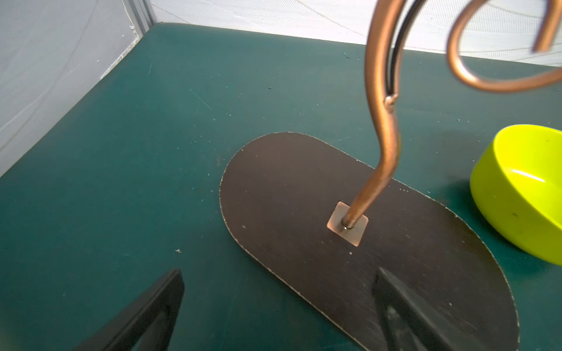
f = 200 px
axial distance tip to the metal stand located at (x=288, y=198) = 75 mm
side offset the metal stand located at (x=288, y=198) = right by 9 mm
